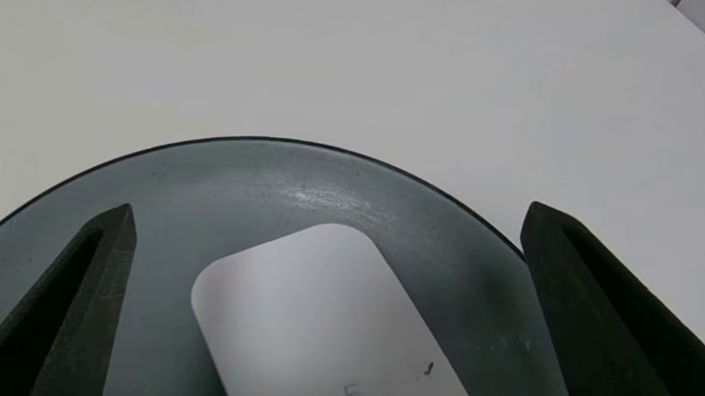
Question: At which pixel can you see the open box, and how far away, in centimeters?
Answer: Not visible.

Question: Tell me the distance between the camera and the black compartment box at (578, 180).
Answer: Not in frame.

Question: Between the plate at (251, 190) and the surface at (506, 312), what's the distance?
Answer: 10.2 cm.

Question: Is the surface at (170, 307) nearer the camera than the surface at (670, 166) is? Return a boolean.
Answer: True

